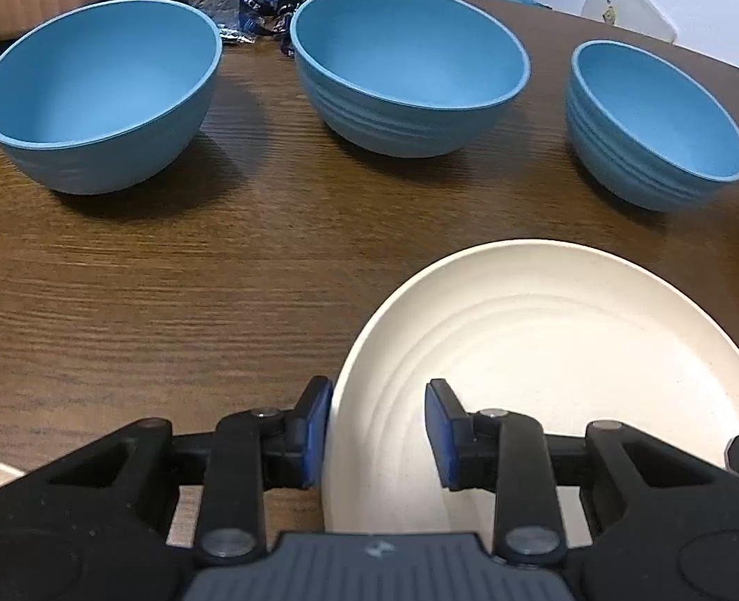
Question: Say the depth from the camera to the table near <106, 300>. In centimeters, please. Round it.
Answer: approx. 25 centimeters

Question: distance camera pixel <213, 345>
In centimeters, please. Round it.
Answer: approx. 25 centimeters

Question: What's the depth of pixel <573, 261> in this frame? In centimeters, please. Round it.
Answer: approx. 20 centimeters

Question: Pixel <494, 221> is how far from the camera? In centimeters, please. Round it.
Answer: approx. 31 centimeters

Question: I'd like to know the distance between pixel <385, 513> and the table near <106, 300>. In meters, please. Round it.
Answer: approx. 0.19 meters

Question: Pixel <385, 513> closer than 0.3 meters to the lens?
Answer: yes

